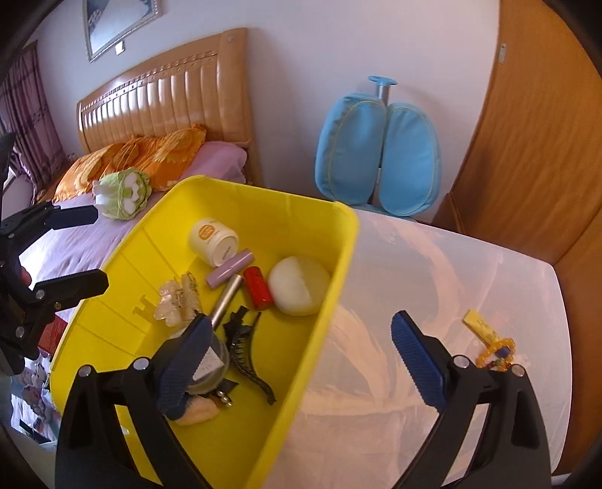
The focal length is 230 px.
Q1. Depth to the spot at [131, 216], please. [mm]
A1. 721

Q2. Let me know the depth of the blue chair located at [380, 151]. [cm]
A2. 67.5

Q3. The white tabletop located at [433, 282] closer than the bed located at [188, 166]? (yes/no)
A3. Yes

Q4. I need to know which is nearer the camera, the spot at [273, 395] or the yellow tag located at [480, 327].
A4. spot at [273, 395]

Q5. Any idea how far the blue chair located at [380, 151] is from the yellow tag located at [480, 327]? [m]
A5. 0.614

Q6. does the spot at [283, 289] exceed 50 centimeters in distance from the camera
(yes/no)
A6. No

